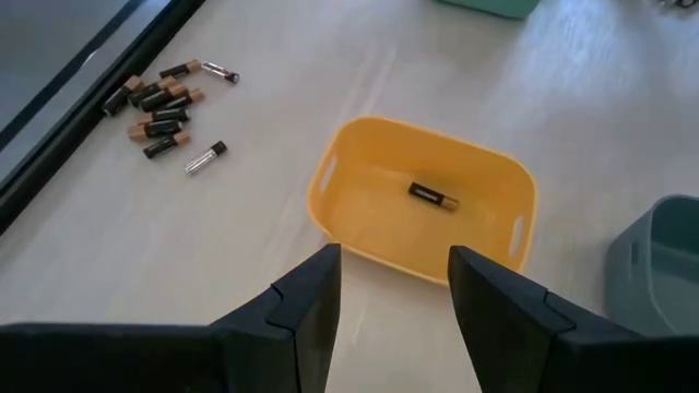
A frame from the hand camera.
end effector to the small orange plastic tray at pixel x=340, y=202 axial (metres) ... 0.19
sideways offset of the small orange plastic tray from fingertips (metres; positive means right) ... -0.02
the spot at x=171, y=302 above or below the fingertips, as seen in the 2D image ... below
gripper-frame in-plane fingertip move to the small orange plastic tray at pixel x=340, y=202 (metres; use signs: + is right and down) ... [-0.02, 0.05]
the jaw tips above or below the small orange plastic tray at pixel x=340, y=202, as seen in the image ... below
